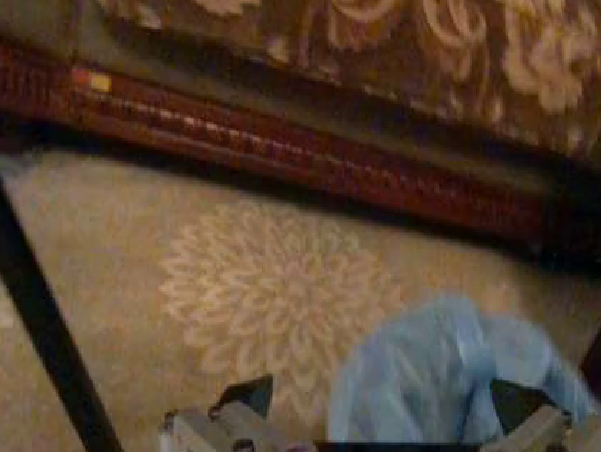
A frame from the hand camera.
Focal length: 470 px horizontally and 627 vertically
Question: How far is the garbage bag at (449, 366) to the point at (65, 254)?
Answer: The distance is about 60.4 centimetres.

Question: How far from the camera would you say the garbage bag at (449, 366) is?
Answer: Estimated at 40.2 centimetres.

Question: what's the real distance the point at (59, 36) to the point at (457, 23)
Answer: Straight line: 64.3 centimetres.

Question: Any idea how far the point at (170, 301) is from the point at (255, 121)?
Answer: roughly 29.6 centimetres

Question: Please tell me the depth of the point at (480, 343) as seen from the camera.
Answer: The depth is 40.6 centimetres.

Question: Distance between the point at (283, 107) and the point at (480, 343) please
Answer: About 57.0 centimetres.

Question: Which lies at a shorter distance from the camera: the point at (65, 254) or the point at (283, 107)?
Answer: The point at (65, 254), by the look of it.

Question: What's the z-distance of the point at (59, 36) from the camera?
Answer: That's 79.3 centimetres.

